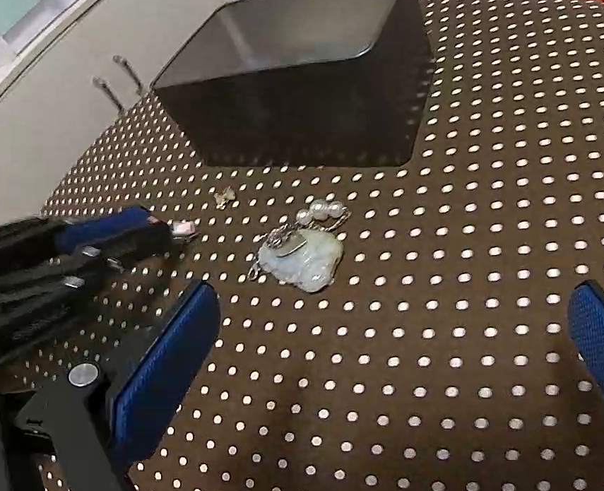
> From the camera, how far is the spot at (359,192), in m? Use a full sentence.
The depth of the spot at (359,192) is 0.214 m.
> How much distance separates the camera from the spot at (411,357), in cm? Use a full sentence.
The z-distance from the camera to the spot at (411,357) is 15.8 cm.
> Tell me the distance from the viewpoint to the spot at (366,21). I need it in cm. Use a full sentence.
The spot at (366,21) has a depth from the camera of 17.7 cm.
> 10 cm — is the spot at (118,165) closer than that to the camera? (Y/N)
N.
